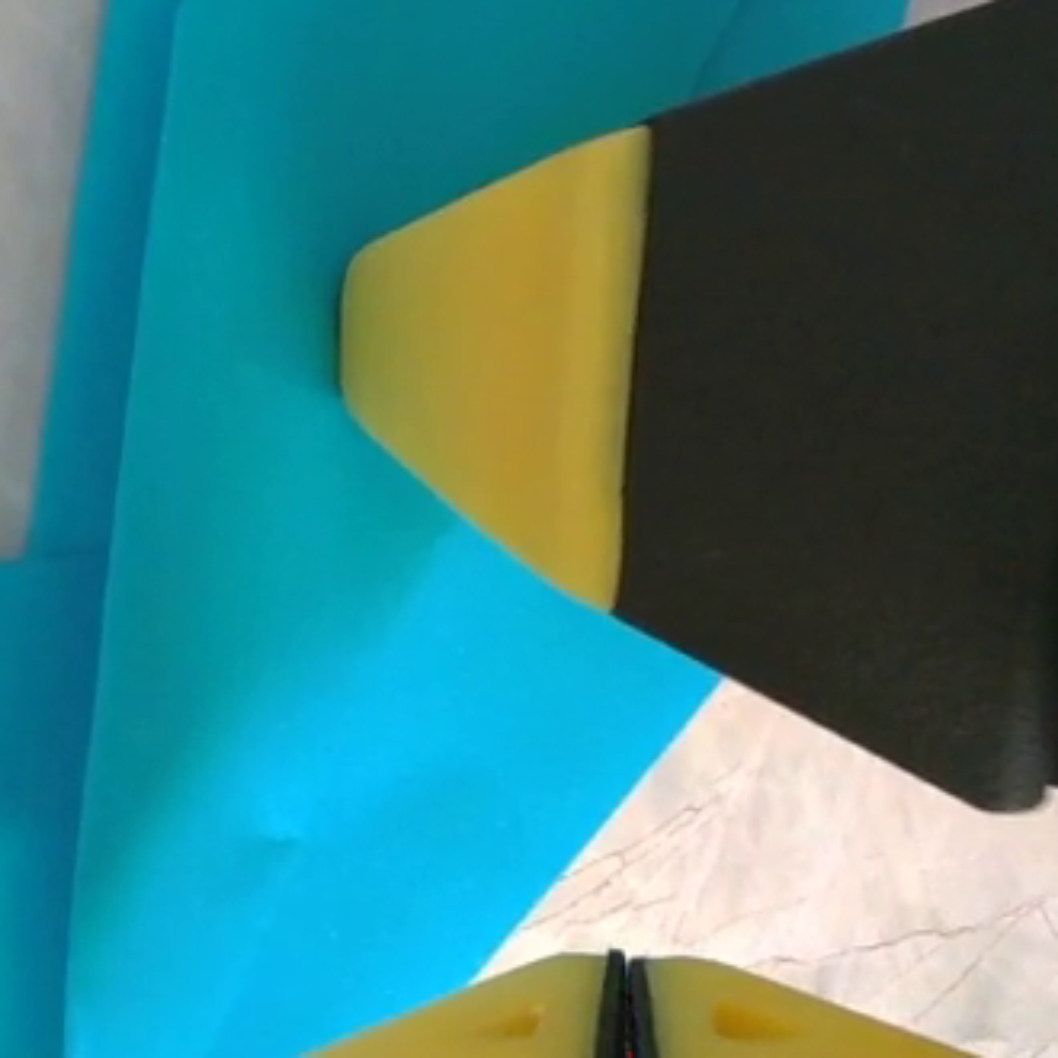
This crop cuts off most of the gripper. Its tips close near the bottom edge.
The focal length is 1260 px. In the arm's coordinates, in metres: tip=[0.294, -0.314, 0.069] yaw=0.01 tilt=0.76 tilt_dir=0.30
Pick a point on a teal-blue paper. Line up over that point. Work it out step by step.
Teal-blue paper: pixel (367, 732)
Where the gripper would land: (303, 802)
Gap right in the picture: about 0.008 m
Gap up in the picture: about 0.005 m
Picture right, in the arm's axes = (cos(yaw), sin(yaw)) = (cos(0.01), sin(0.01)) = (1.000, 0.010)
Picture up, in the arm's axes = (-sin(yaw), cos(yaw)) = (-0.010, 1.000)
Move = gap right * picture right + gap up * picture up = 0.008 * (1.000, 0.010) + 0.005 * (-0.010, 1.000) = (0.008, 0.005) m
Target = tip + move = (0.294, -0.314) + (0.008, 0.005) = (0.302, -0.309) m
Length of the move = sqrt(0.008^2 + 0.005^2) = 0.009 m
Lined up before moving (within 0.02 m)? 0.009 < 0.02, so yes
